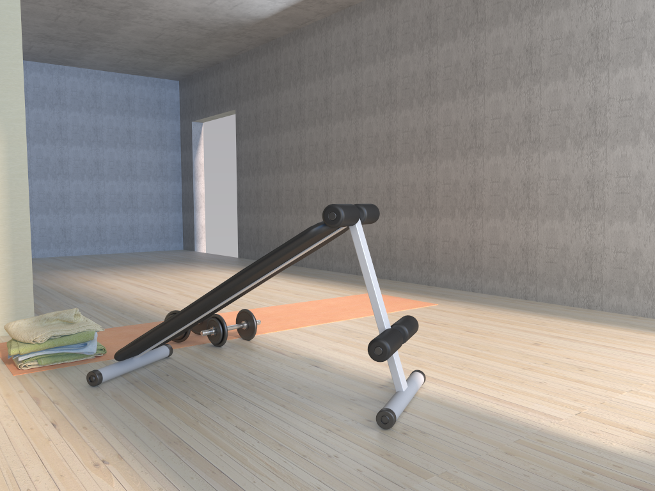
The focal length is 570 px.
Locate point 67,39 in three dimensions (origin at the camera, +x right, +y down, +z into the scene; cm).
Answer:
(-317, -251, 690)

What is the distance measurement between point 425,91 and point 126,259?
4.77 meters

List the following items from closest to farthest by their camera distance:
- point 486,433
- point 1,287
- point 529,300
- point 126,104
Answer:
1. point 486,433
2. point 1,287
3. point 529,300
4. point 126,104

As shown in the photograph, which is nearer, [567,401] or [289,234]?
[567,401]

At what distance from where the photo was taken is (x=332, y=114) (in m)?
6.14

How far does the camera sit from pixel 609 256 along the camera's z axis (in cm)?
384

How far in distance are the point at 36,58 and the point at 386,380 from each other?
755cm

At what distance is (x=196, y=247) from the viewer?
9.13 meters

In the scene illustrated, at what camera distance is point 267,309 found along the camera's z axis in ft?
13.3

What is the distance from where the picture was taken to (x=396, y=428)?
1895 mm

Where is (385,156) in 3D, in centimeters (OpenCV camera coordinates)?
(56, -87, 552)

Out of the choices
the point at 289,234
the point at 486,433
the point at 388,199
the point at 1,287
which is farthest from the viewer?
the point at 289,234

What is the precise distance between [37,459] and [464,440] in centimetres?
129

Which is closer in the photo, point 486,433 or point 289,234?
point 486,433

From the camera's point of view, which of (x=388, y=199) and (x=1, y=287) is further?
(x=388, y=199)

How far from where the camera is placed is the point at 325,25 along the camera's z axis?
615cm

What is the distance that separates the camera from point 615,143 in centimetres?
377

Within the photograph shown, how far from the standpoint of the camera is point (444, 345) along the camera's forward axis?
9.80 feet

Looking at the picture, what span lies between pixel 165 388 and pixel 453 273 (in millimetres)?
3155

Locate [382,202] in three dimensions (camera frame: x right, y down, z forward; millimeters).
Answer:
(539, -419, 5587)

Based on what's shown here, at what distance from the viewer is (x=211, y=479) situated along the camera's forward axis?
1550 millimetres

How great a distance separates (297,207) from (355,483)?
5368mm

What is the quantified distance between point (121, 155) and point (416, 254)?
5.53 m
